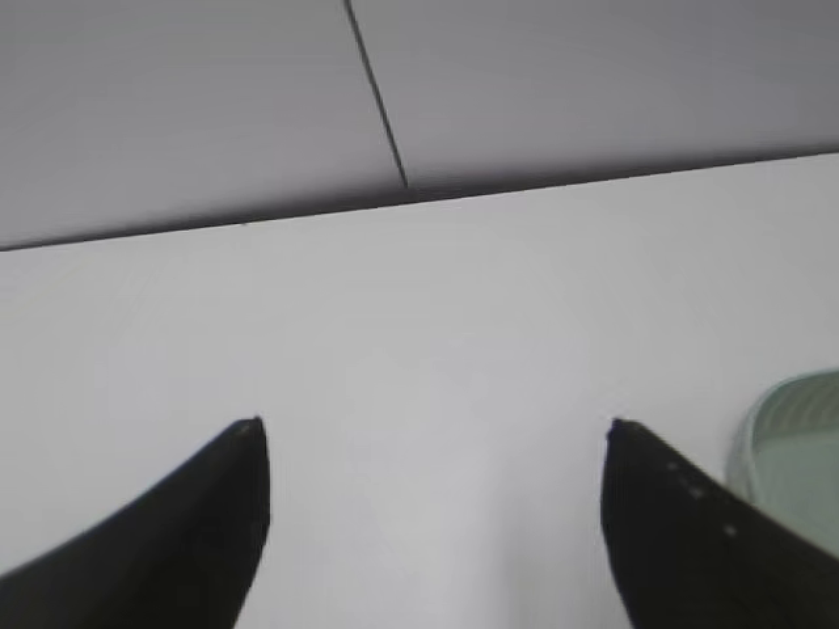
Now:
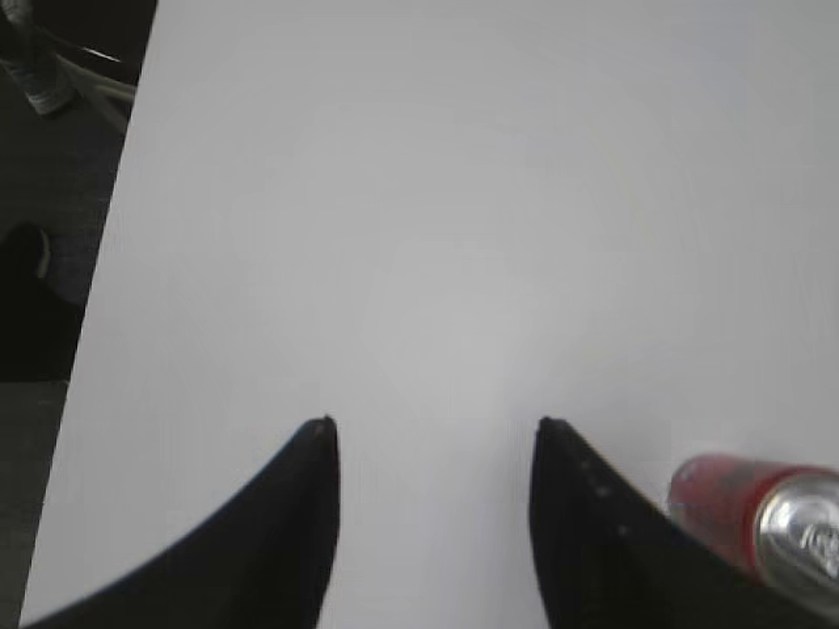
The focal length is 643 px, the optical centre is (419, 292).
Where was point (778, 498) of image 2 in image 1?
out of view
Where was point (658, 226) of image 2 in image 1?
[447, 507]
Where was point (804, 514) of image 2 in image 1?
out of view
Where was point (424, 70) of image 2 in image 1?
[202, 349]
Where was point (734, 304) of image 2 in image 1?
[533, 598]
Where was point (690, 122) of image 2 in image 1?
[470, 385]
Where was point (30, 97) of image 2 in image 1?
out of view
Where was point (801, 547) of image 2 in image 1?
out of view
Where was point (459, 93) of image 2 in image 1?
[238, 371]
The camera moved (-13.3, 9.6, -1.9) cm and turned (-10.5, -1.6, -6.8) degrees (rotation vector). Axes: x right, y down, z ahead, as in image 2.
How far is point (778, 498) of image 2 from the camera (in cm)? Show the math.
Match in image 1: out of view, so can't triangulate
Depth by eye ≈ 24.3 cm
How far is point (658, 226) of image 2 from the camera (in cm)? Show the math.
Match in image 1: (447, 507)
Lens distortion: small
Corrected for the turn = (447, 507) rotated by (10.5, 1.6, 6.8) degrees = (446, 385)
Parallax in x = 446 − 658 = -212 px
Pixels from centre = 446 − 419 = 27 px
Depth = (focal length × move right − pixels from centre × move ahead) / parallax = (643 × (-13.3) − 27 × (-1.9)) / (-212) = (-8551.9 − (-51.3)) / (-212) = -8500.6 / (-212) = 40.1 cm
